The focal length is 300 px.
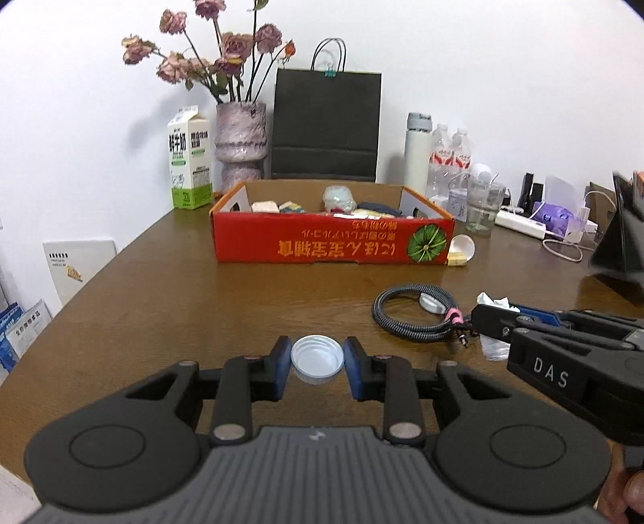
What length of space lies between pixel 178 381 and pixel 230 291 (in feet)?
0.838

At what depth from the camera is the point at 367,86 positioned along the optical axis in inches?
23.38

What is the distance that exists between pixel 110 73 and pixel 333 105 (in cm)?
70.3

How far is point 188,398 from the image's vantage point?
0.253 ft

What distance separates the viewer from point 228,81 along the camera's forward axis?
0.548 m

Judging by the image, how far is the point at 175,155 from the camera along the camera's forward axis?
22.45 inches

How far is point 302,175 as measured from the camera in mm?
687

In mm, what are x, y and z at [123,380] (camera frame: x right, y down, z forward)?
(-159, 90, 196)

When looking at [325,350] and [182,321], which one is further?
[182,321]

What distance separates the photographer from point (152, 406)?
0.203ft

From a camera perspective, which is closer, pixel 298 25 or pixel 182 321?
pixel 182 321

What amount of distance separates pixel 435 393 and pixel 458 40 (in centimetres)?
94.2

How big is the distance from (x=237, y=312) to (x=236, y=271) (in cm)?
9.1

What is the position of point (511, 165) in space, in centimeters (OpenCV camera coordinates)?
(62.1, -33.5, 78.2)

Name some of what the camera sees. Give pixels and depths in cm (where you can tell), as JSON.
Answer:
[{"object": "black bag", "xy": [326, 125], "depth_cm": 63.9}, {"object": "glass", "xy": [481, 210]}, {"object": "wooden table", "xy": [161, 298], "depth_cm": 30.6}, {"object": "coiled black cable", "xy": [415, 312]}, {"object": "white bottle cap", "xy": [317, 359], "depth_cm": 13.5}, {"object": "red cardboard box", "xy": [332, 244], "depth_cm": 38.0}]

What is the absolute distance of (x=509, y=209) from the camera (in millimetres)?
768

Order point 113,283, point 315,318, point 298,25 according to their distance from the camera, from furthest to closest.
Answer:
point 298,25, point 113,283, point 315,318

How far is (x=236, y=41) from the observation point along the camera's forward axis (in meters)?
0.454
